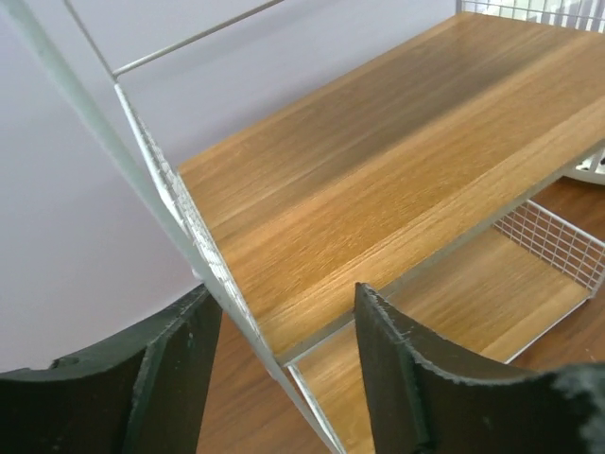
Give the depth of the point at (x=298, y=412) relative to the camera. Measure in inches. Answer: It's 14.7 inches away.
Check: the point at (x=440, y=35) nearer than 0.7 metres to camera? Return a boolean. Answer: true
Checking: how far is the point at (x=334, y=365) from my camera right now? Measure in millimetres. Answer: 395 millimetres.
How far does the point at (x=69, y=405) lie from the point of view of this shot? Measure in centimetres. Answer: 5.2 centimetres from the camera.
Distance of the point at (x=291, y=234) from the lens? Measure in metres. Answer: The depth is 0.198 metres.
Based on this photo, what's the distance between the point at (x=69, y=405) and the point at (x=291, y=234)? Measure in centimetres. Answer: About 15.0 centimetres, straight-line.
